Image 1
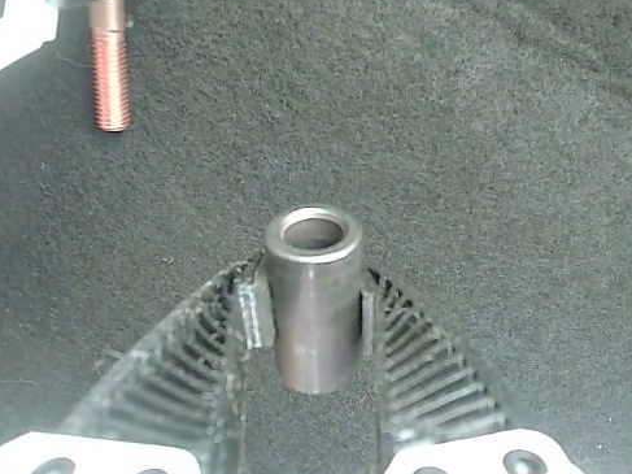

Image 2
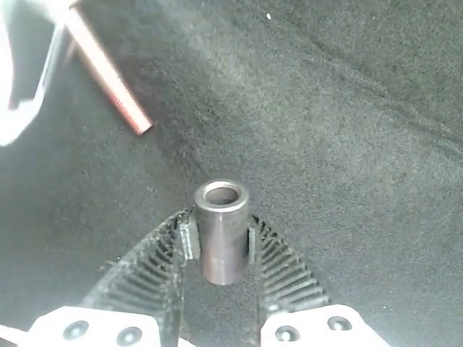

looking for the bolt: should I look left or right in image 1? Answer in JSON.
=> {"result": "left"}
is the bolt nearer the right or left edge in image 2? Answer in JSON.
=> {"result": "left"}
